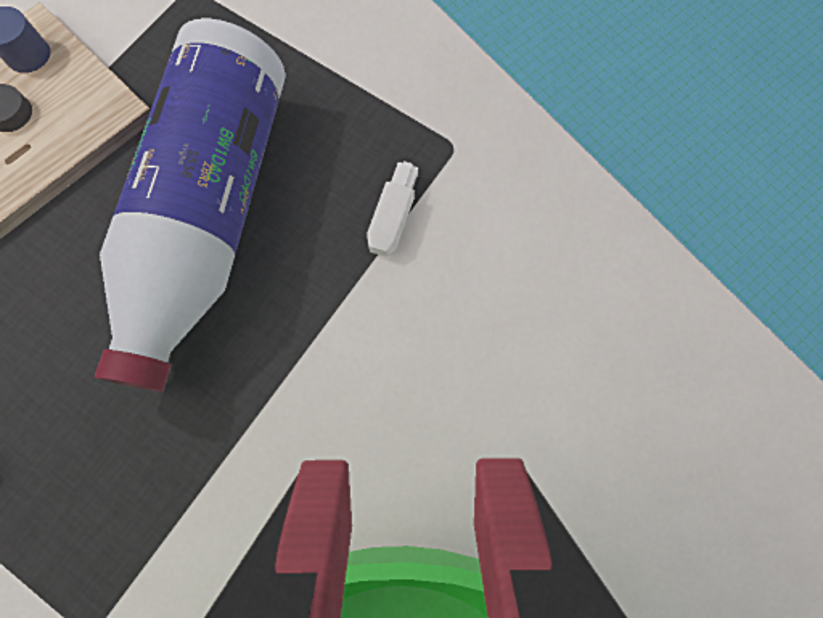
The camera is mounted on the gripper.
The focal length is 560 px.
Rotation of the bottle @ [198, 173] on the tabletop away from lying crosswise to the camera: 80°
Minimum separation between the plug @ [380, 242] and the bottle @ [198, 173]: 6.4cm
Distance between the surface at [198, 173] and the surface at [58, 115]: 12.9cm
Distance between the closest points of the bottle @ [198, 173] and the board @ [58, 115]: 2.3cm
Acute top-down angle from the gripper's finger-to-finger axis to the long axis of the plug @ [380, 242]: 72°
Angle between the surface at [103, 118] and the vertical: 90°
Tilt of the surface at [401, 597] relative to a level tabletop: 0°
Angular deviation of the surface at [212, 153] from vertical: 54°
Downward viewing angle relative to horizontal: 74°
